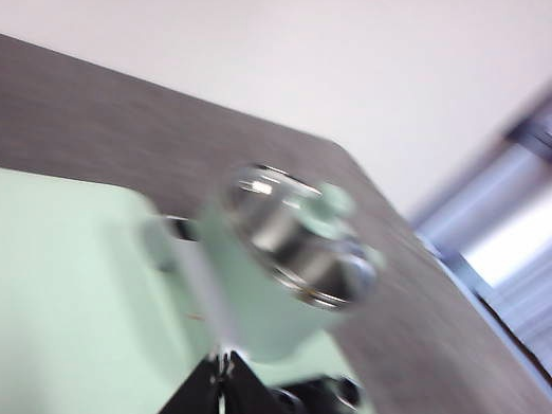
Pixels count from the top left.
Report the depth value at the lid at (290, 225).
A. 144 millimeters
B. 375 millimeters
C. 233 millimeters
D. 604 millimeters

B

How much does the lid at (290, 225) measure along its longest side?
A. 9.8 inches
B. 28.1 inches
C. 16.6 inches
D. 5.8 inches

D

